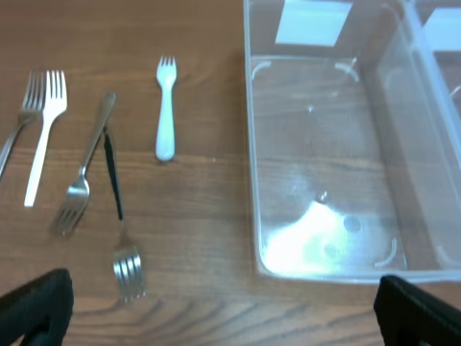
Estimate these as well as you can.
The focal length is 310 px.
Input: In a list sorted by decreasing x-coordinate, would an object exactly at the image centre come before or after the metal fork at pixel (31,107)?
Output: before
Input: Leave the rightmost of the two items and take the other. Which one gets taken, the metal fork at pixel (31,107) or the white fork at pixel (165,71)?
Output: the metal fork
